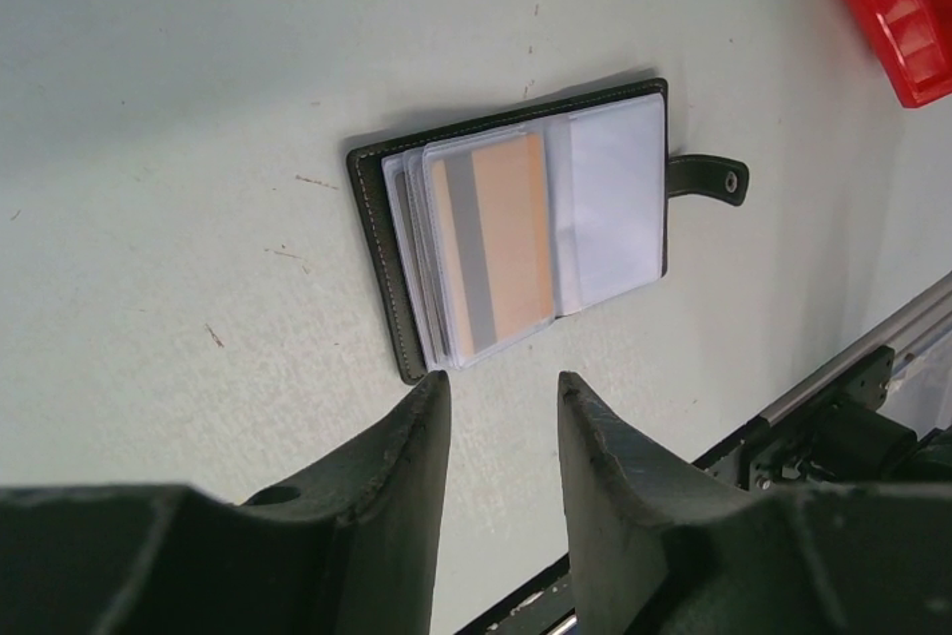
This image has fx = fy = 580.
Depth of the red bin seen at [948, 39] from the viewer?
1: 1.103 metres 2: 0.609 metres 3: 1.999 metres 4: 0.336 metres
4
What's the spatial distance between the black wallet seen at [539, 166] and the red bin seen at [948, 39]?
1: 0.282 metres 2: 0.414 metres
1
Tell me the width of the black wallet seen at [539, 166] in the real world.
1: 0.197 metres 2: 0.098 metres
2
